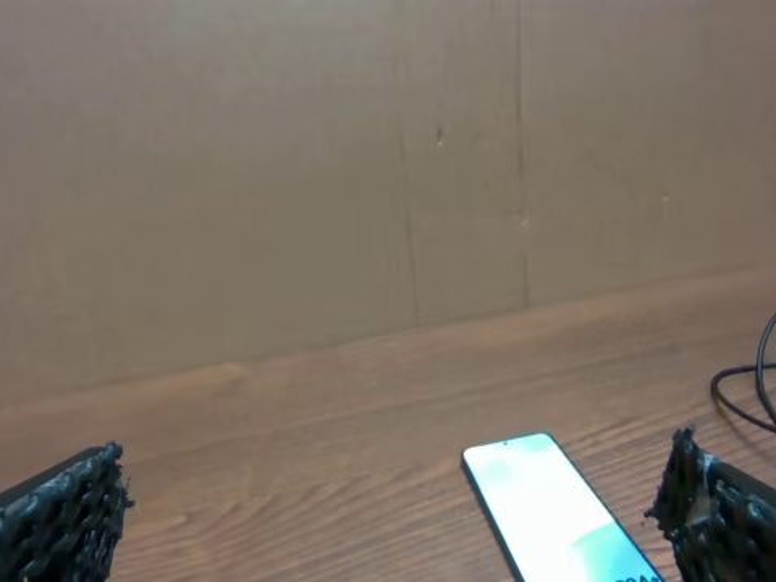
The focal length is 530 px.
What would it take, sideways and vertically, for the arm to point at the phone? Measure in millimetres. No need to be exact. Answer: right 116 mm and down 209 mm
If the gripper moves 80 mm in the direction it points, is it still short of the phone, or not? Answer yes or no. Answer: yes
